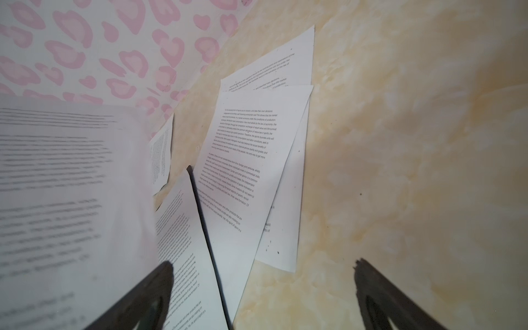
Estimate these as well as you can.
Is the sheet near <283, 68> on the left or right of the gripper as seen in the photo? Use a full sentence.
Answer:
The lateral correction needed for the sheet near <283, 68> is to the right.
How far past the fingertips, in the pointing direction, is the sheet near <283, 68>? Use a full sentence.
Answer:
The approach depth from the fingertips to the sheet near <283, 68> is about 24.6 cm.
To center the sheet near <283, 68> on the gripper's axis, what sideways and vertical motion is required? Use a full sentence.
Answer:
To line the gripper up with the sheet near <283, 68> in its own frame, it should move 3.5 cm to the right and 8.5 cm up.
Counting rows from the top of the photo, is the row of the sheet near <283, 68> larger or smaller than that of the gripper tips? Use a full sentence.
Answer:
The row number is smaller for the sheet near <283, 68>.
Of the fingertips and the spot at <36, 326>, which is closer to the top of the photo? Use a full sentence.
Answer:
The fingertips are nearer the top of the photo than the spot at <36, 326>.
